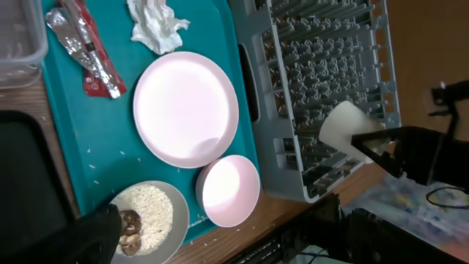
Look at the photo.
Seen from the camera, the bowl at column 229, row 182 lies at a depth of 44 centimetres.
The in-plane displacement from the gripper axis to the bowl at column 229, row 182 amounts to 1 centimetre left and 21 centimetres down.
